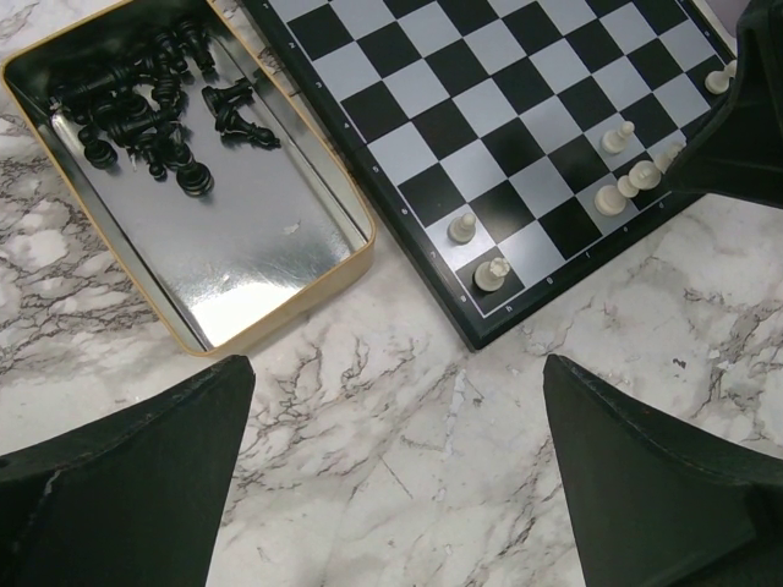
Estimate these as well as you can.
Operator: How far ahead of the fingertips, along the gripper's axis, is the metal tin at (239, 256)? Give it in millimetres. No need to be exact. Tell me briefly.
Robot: 141 millimetres forward.
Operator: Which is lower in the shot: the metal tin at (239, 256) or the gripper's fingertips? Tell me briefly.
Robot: The gripper's fingertips are lower in the shot.
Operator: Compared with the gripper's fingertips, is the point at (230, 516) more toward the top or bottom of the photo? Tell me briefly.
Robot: The point at (230, 516) is nearer the bottom of the photo than the gripper's fingertips.
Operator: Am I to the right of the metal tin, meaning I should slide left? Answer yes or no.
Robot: yes
